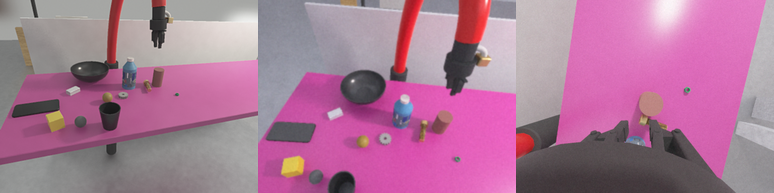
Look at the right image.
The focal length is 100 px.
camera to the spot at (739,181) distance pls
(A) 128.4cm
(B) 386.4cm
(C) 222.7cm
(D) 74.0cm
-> A
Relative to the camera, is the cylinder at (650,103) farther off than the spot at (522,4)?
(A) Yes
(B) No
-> B
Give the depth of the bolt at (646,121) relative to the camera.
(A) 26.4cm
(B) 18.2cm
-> A
